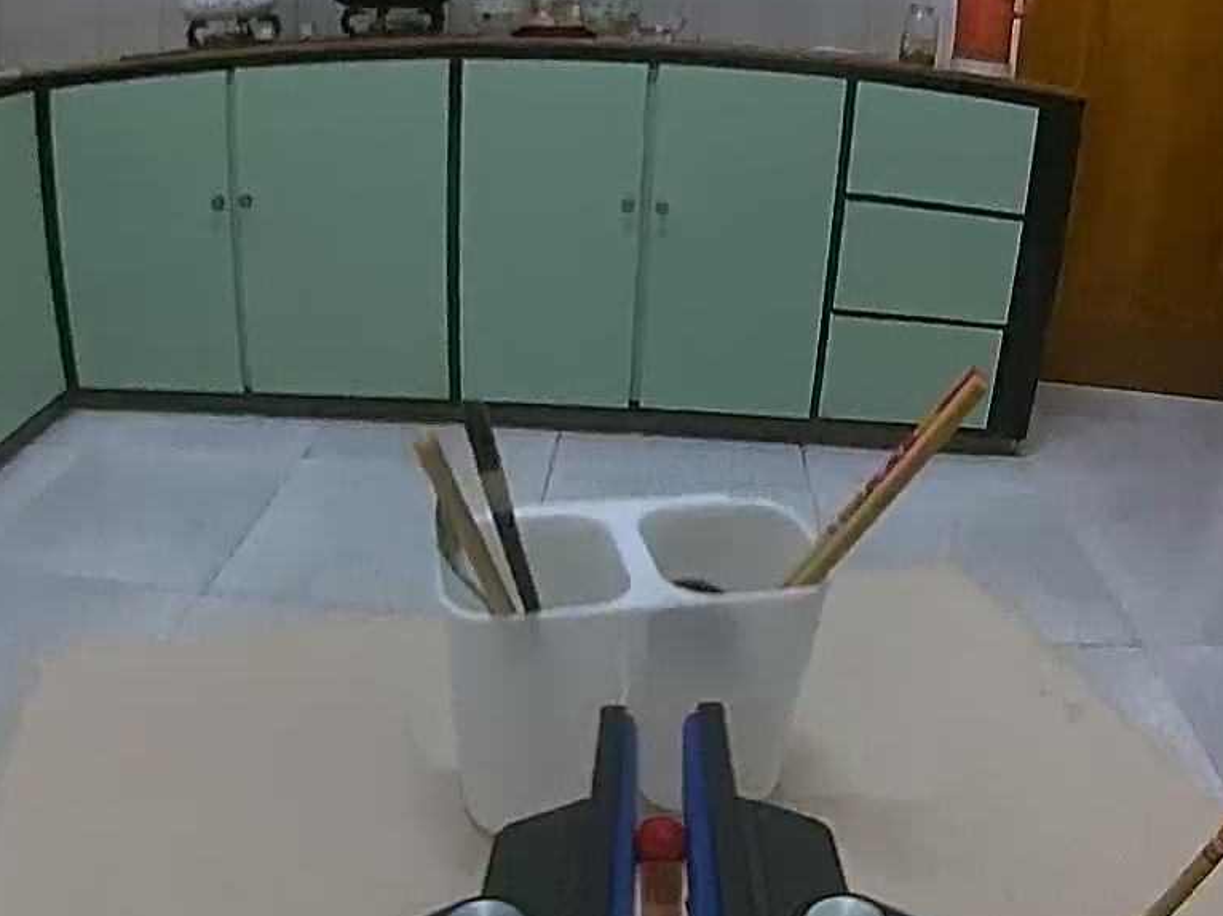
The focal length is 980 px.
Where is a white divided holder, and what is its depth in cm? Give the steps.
Pixel: (669, 608)
Opposite edges: (450, 675), (814, 635)
Span in pixels = √((814 - 450)² + (675 - 635)²) = 366 px
Real span ≈ 13.9 cm
Distance from the camera = focal length · real span / span in pixels = 980 · 13.9 / 366 = 37.2 cm
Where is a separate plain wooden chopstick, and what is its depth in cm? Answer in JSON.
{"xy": [856, 508], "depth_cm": 36.1}
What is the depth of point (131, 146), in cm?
171.5
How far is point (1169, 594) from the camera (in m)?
1.534
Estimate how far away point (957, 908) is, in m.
0.366
